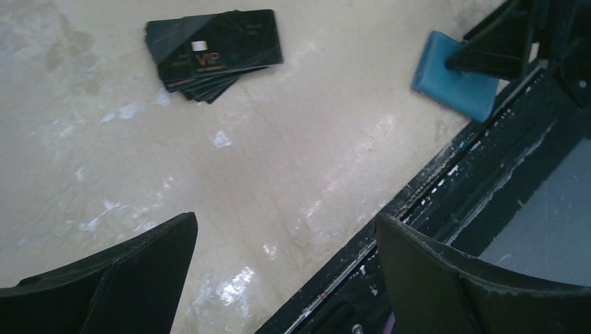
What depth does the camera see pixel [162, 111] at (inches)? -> 11.5 inches
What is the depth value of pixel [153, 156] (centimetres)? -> 29.2 centimetres
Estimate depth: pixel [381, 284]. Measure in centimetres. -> 35.6 centimetres
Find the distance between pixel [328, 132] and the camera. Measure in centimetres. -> 33.6 centimetres
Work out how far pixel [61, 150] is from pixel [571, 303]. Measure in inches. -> 13.7 inches
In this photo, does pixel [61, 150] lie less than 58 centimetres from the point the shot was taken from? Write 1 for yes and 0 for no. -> 1
